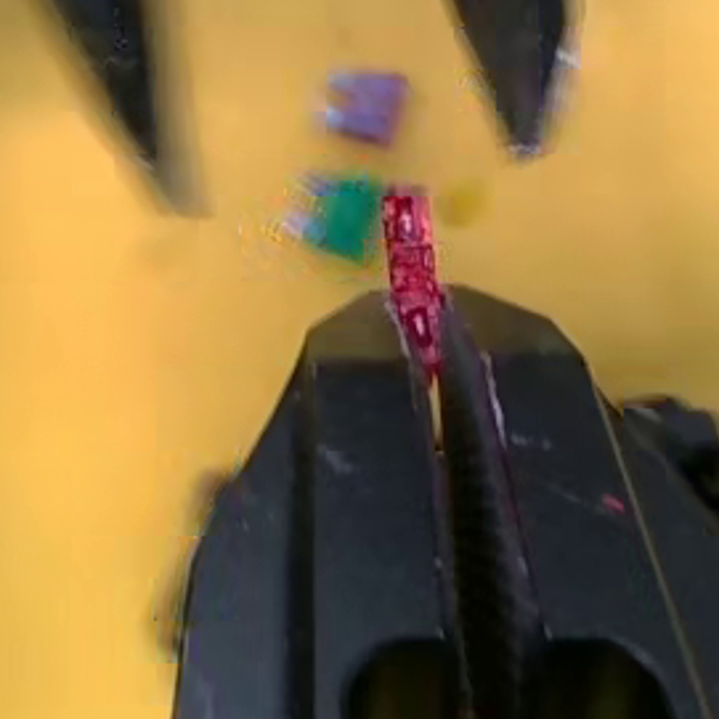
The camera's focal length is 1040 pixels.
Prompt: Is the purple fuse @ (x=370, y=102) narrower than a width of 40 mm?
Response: Yes

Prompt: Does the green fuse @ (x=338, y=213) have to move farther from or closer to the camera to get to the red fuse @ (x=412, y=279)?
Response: Closer

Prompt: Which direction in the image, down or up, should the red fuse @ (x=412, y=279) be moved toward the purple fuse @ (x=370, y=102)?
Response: Up

